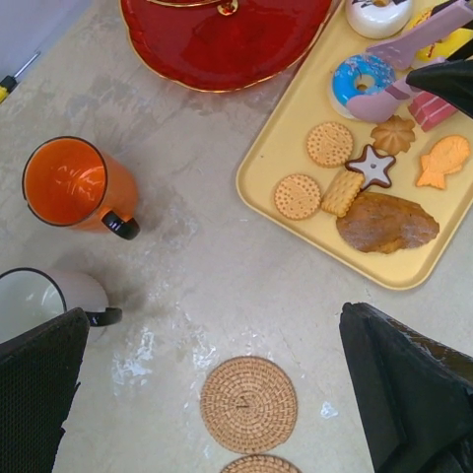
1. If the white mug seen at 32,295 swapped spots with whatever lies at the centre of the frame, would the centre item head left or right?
Left
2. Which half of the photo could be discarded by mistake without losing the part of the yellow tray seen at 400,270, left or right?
Left
